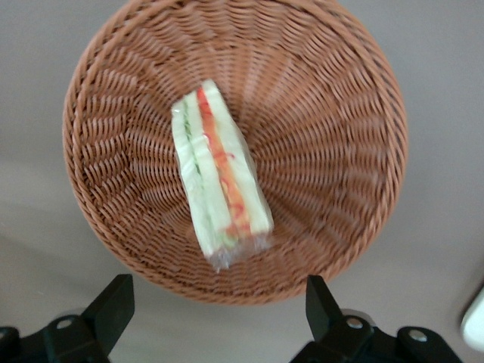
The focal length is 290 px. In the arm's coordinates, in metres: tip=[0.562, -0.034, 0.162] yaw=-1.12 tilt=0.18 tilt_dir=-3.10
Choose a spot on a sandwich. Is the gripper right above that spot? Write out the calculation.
Sandwich: pixel (215, 185)
Spot straight below the gripper: (227, 253)
Offset right in the picture ≈ -0.011 m
Offset up in the picture ≈ 0.037 m
Picture right, in the arm's axes = (cos(yaw), sin(yaw)) = (cos(-1.12), sin(-1.12)) = (0.436, -0.900)
Picture up, in the arm's axes = (-sin(yaw), cos(yaw)) = (0.900, 0.436)
Move = offset right × picture right + offset up × picture up = -0.011 × (0.436, -0.900) + 0.037 × (0.900, 0.436) = (0.029, 0.026) m
Target = tip + move = (0.562, -0.034) + (0.029, 0.026) = (0.591, -0.008) m
Length of the move = √(0.029² + 0.026²) = 0.039 m
Lined up (within 0.02 m)? 0.039 ≥ 0.02, so no
